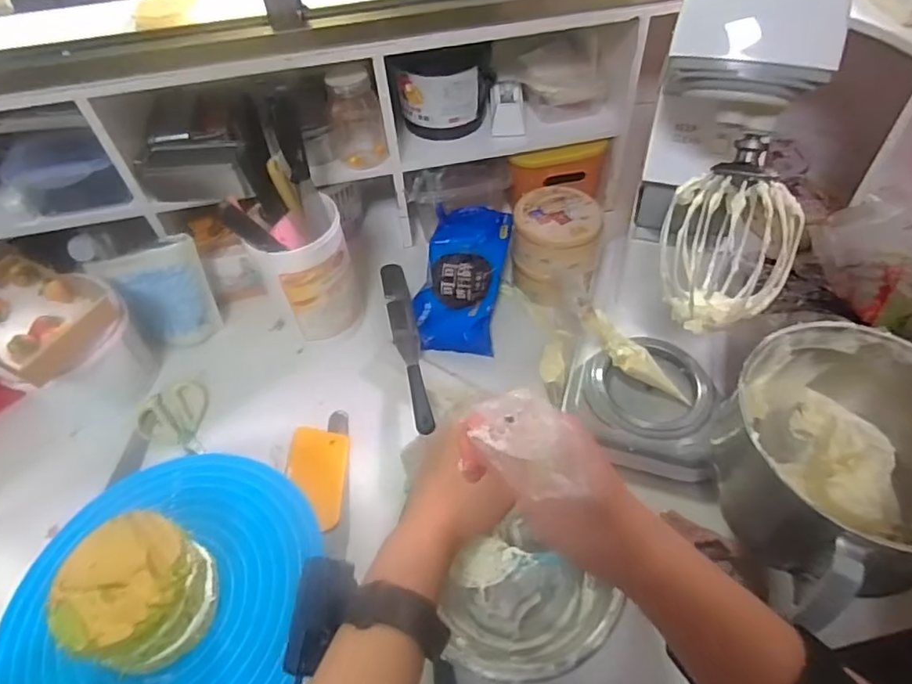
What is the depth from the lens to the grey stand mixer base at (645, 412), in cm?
75.8
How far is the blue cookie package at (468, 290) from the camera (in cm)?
89.6
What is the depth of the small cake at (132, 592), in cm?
48.4
